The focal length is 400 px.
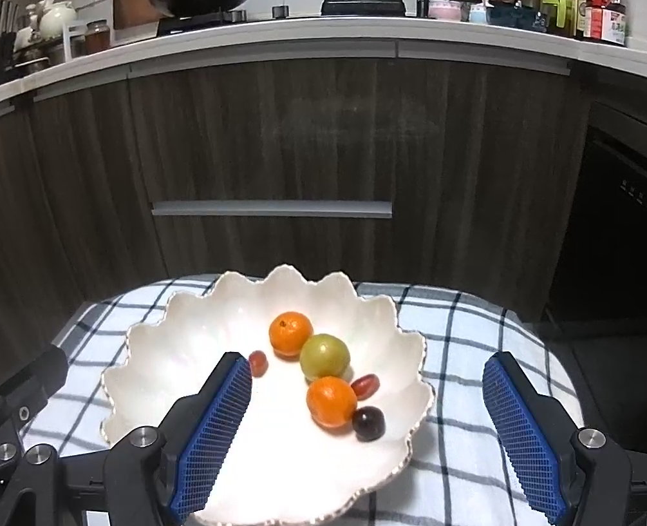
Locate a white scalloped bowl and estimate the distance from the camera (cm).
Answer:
[156, 385], 35.2 cm

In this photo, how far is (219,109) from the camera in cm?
77.3

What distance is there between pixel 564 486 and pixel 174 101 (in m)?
0.896

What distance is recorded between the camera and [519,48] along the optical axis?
23.67 inches

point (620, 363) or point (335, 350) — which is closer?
point (335, 350)

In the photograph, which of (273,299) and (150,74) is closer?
(273,299)

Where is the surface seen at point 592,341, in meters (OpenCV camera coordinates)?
(0.524, 0.162, 0.642)

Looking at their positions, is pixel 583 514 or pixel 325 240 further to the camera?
pixel 325 240

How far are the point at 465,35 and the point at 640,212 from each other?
43.9 centimetres

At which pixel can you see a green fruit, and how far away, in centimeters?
(324, 357), 35.2 centimeters

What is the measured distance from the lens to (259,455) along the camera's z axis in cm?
31.1

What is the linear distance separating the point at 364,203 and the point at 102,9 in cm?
128.8

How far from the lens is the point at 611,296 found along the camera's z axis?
0.576 m

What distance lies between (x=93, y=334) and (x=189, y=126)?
1.724 feet

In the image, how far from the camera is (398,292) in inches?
19.11

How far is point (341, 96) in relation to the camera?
2.394ft

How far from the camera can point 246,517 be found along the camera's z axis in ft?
0.757

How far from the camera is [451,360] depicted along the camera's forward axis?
1.277 ft

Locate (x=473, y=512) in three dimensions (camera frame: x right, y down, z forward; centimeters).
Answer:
(10.9, 19.4, 24.7)
